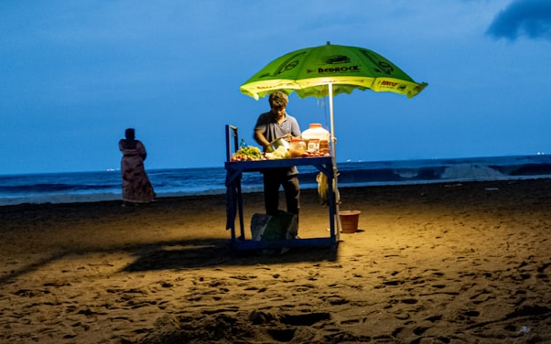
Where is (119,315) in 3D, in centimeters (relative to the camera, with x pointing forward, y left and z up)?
(433, 114, -106)

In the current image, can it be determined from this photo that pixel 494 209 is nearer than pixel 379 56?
No

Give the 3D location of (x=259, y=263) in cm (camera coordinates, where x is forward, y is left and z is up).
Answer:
(596, 16, -97)

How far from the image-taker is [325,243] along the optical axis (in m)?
6.43

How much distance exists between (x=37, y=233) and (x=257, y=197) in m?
7.44

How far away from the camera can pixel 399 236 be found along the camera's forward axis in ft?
23.8

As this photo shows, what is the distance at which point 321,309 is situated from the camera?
4043 mm

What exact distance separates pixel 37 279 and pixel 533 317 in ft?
15.2

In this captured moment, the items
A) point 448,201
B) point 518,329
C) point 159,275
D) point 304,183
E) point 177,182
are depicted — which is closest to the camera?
point 518,329

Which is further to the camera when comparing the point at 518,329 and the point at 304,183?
the point at 304,183

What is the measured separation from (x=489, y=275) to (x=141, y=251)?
14.2 ft

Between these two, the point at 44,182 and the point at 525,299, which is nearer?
the point at 525,299

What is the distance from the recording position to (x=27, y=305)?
4.85 metres

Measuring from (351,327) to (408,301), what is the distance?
27.6 inches

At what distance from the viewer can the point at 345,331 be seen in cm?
355

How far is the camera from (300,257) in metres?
6.19

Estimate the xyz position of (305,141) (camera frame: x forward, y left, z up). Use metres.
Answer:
(6.30, -0.35, 0.35)

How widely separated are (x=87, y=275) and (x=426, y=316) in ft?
11.8

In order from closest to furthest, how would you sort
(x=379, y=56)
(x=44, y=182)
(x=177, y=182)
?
1. (x=379, y=56)
2. (x=177, y=182)
3. (x=44, y=182)

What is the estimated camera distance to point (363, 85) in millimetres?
7853

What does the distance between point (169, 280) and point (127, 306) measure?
0.84 m

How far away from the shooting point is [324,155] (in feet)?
20.3

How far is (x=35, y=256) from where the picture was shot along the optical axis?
284 inches
